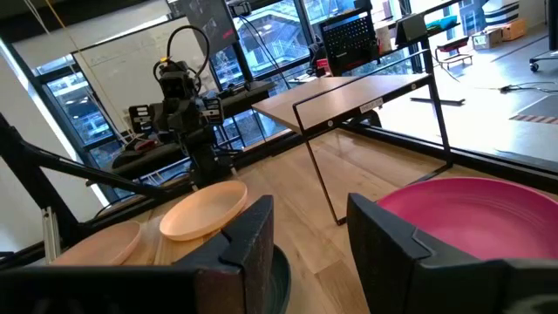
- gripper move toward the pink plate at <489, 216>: 8 inches to the right; 4 inches down; 7 inches forward
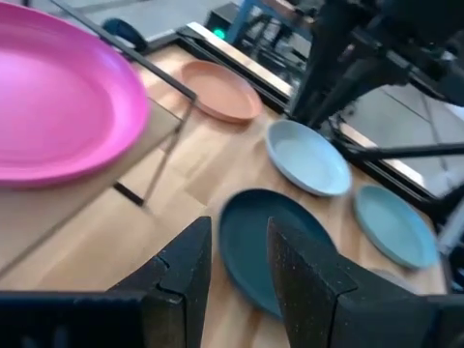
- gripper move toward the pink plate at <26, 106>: 6 inches to the left; 1 inch up; 6 inches forward
